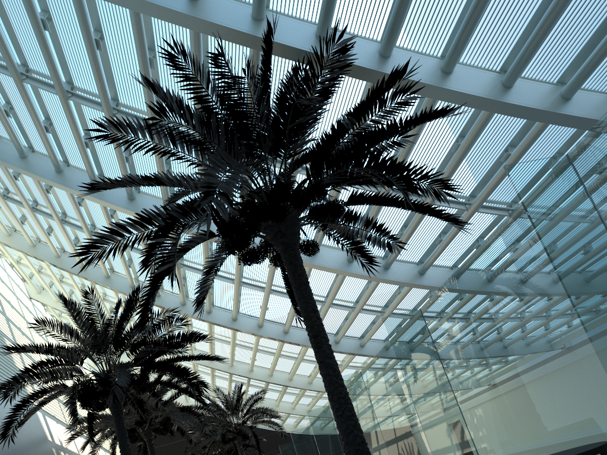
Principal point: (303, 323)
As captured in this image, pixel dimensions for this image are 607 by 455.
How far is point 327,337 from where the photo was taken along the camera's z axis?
6.50 m

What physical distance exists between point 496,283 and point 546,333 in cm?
69

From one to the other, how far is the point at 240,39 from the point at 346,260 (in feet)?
21.7

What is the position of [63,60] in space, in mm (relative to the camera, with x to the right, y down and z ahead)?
(-4557, -5010, 9821)

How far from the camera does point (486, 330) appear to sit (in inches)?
197

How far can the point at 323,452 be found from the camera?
1109 centimetres

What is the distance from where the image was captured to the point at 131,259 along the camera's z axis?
17.4 m

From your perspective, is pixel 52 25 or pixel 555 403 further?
pixel 52 25

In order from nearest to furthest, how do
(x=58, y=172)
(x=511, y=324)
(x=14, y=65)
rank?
(x=511, y=324) < (x=14, y=65) < (x=58, y=172)

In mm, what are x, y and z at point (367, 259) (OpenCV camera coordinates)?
(1090, -1082, 8757)

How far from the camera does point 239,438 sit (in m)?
24.4

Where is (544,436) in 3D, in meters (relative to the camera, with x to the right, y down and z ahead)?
(2.11, 0.99, 4.53)

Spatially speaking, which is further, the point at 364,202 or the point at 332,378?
the point at 364,202

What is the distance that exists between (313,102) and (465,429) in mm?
3858

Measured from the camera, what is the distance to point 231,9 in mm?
7472

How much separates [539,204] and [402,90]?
4.16 m

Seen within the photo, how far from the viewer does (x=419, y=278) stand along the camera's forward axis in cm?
1343

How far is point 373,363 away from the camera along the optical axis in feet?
26.7

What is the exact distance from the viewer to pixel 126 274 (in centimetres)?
1756

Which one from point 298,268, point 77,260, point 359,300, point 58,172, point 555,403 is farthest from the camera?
point 77,260

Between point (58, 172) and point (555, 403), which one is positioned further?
point (58, 172)

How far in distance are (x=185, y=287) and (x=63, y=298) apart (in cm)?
759

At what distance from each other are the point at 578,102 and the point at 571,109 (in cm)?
22
